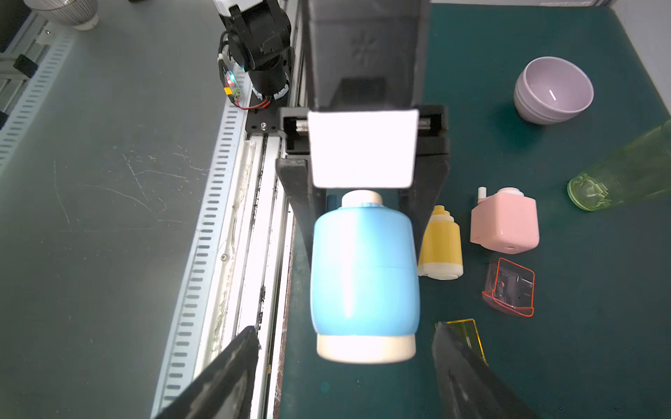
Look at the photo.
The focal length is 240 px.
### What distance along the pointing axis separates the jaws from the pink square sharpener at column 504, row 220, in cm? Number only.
20.6

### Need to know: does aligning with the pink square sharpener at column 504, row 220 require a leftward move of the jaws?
no

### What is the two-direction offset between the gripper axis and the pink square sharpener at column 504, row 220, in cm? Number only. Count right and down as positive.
[20.8, 6.7]

